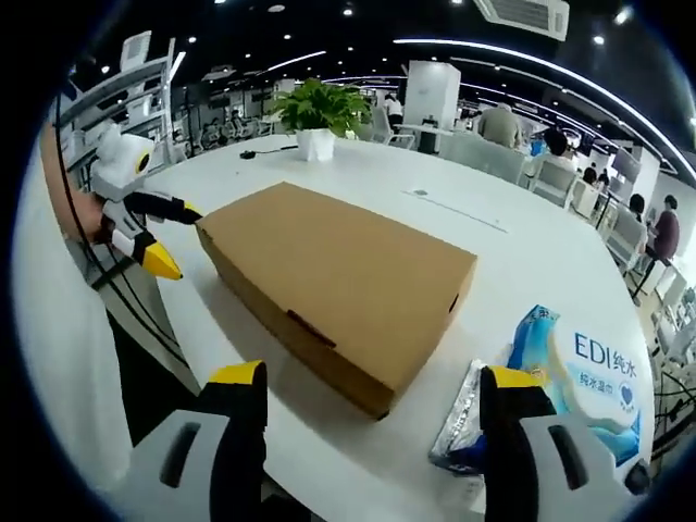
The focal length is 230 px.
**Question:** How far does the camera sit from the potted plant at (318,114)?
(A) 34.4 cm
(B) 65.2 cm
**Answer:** B

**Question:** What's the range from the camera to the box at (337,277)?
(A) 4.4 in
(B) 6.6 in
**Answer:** B

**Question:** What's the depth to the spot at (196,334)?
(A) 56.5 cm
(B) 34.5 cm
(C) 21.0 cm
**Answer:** C

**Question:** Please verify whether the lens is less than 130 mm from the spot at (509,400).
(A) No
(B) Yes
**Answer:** B

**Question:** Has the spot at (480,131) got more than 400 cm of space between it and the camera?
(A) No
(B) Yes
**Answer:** A

